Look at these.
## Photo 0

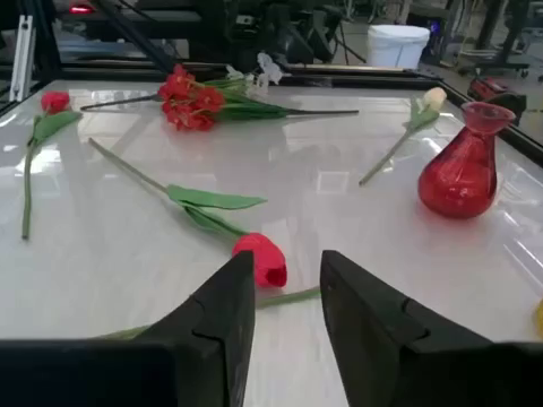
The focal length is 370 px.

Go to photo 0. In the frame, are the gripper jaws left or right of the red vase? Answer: left
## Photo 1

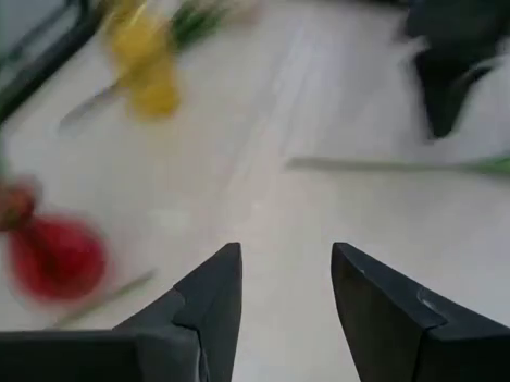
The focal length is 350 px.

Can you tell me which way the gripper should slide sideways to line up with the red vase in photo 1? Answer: left
